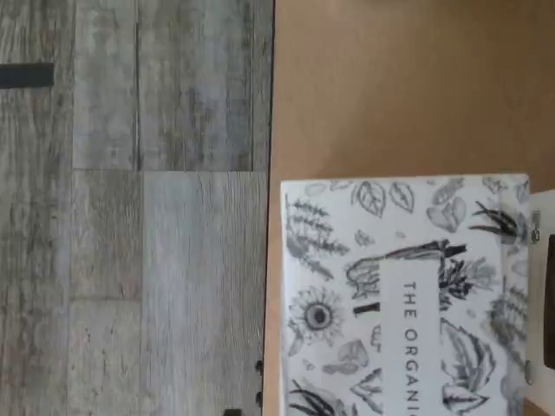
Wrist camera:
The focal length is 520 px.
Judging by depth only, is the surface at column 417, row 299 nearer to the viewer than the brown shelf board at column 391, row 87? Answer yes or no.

yes

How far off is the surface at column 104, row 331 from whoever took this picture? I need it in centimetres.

About 39.2 cm.

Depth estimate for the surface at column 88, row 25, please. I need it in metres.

Estimated at 0.398 m.

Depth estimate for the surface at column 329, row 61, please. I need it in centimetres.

Approximately 31.9 cm.

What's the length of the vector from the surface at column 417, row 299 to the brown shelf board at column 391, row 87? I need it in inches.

approx 8.4 in

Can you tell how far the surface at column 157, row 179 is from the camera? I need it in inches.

Around 15.5 in.

